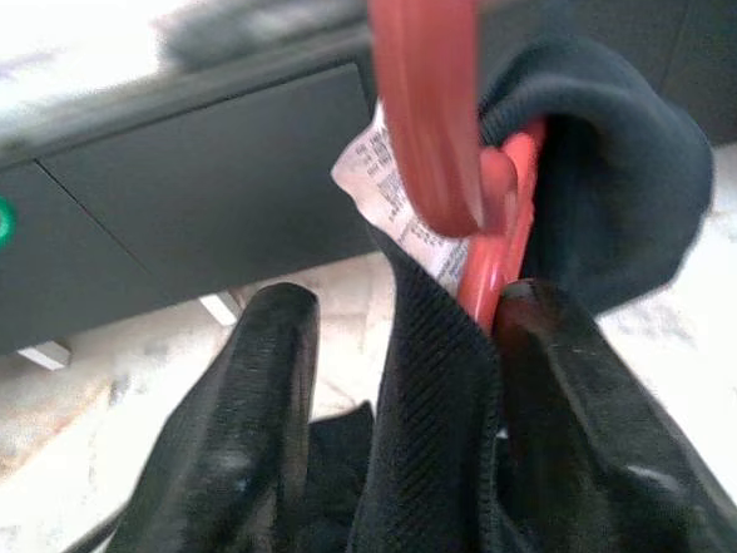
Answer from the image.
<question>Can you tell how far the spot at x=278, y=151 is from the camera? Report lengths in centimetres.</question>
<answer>About 56.1 cm</answer>
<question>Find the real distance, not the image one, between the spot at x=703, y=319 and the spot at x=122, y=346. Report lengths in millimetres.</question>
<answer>About 1057 mm</answer>
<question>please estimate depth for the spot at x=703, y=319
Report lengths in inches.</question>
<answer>About 32.5 in</answer>
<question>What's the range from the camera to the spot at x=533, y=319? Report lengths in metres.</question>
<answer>About 0.078 m</answer>
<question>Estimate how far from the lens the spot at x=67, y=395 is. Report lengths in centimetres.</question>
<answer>About 97.4 cm</answer>
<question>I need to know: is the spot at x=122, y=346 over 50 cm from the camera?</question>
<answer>Yes</answer>
